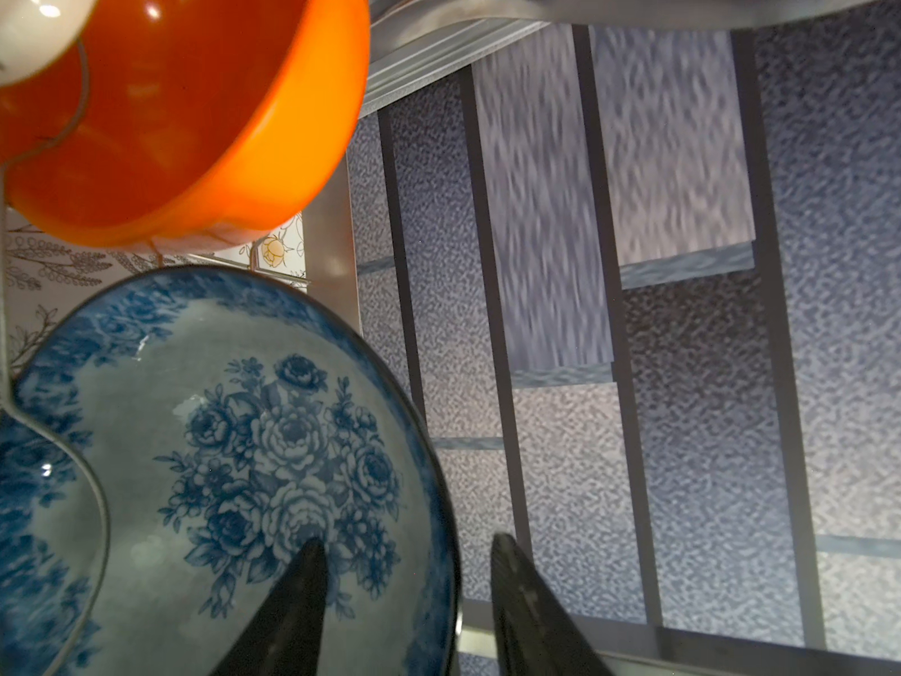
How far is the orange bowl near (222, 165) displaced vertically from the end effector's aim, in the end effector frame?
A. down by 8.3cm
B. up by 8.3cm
B
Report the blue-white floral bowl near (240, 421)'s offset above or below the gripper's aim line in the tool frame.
up by 1.0cm
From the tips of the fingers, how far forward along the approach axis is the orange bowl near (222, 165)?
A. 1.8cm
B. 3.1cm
A
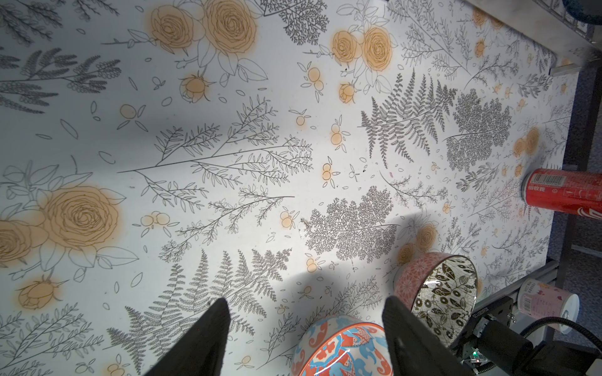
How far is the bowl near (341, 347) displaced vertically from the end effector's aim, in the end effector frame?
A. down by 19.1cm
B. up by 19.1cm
A
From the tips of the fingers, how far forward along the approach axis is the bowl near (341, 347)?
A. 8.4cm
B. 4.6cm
A
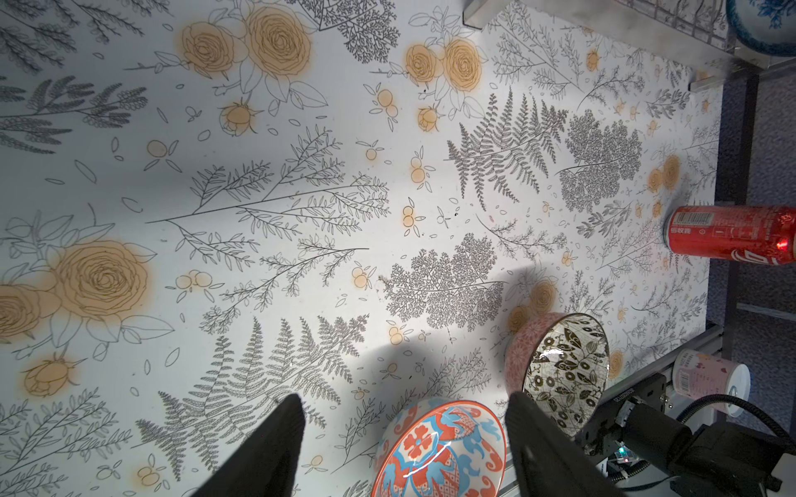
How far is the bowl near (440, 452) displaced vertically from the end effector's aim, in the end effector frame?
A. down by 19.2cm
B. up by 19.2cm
A
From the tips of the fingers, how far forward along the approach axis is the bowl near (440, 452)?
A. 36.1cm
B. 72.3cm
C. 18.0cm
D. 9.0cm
D
